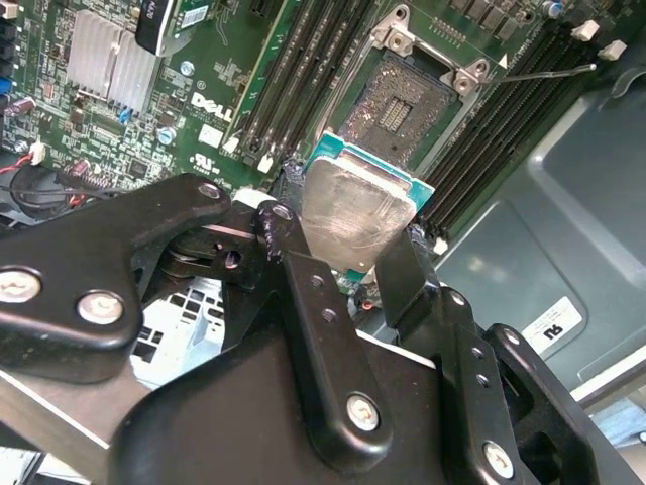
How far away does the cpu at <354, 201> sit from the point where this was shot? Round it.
14 centimeters.
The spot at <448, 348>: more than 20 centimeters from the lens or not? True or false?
False.
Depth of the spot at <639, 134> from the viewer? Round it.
20 centimeters.
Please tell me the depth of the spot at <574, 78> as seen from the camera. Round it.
23 centimeters.
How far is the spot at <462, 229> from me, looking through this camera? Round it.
29 centimeters.
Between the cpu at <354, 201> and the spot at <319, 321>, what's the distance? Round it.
7 centimeters.
